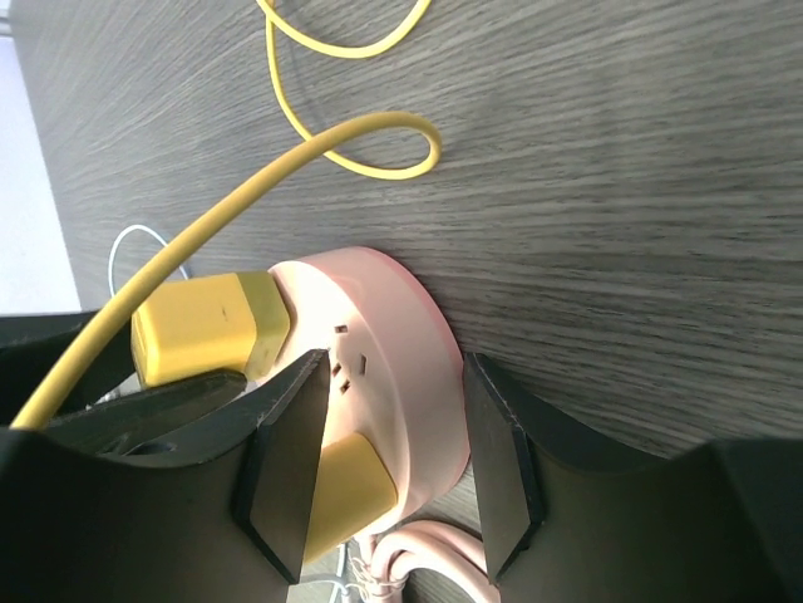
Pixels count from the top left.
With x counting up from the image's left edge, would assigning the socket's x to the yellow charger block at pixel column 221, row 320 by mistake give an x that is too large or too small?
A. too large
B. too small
A. too large
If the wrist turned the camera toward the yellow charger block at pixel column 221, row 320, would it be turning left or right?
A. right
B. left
B. left
